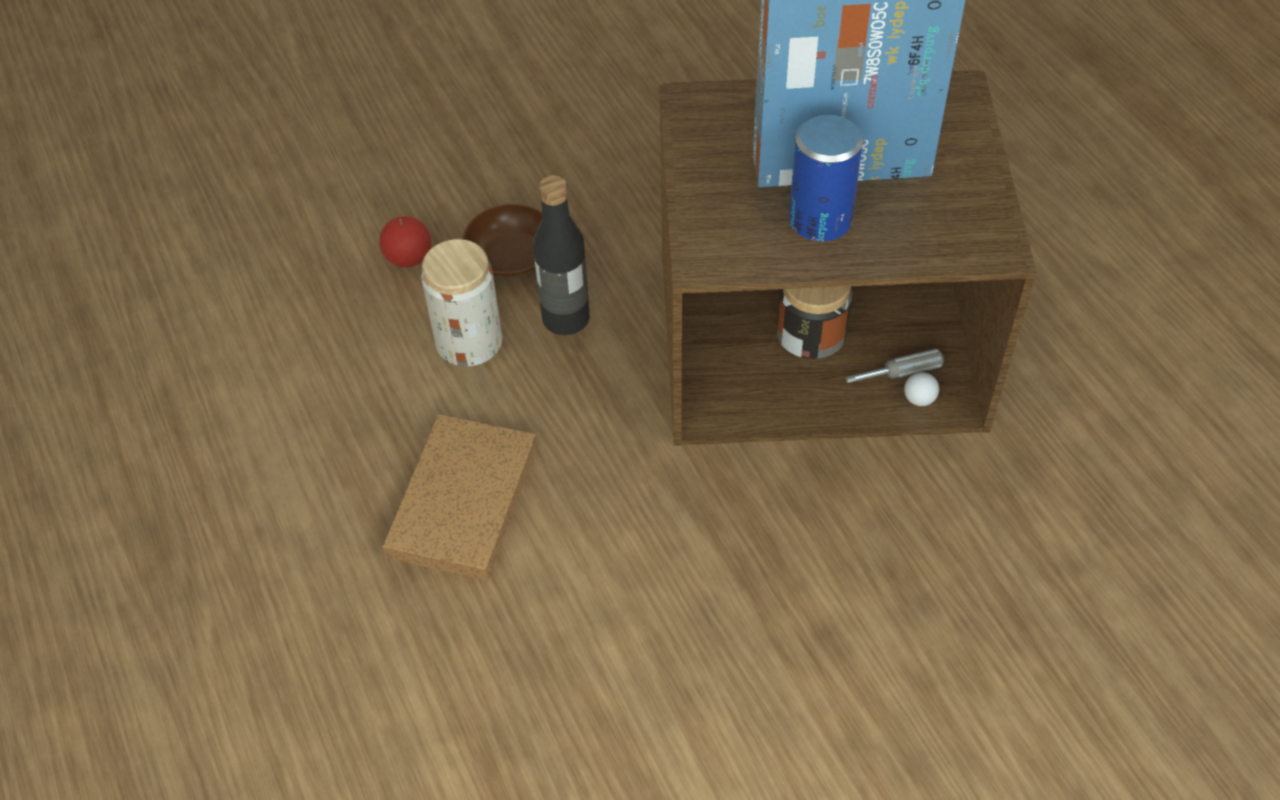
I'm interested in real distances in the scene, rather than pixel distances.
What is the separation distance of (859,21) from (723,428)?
0.518 meters

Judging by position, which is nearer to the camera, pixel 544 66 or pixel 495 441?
pixel 495 441

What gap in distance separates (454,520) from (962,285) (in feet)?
2.213

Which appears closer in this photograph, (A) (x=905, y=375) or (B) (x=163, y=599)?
(B) (x=163, y=599)

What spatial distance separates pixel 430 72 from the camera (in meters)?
2.112

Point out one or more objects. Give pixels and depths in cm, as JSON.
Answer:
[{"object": "screwdriver", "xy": [905, 365], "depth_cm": 174.0}]

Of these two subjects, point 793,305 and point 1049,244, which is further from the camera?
point 1049,244

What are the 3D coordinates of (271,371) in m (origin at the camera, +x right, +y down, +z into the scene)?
(-0.449, -0.035, 1.796)

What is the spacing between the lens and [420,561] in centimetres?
162.0

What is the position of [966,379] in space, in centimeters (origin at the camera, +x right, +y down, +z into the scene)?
(38.9, -2.4, 175.3)

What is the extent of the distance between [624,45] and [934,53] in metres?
0.785

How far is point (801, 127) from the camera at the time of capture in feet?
4.759

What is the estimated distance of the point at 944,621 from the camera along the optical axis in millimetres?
1574

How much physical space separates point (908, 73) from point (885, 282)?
8.19 inches

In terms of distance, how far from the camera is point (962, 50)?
211.5cm

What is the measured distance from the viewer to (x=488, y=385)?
5.825 feet

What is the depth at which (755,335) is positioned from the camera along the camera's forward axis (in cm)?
180.0

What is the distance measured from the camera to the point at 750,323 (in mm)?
1812
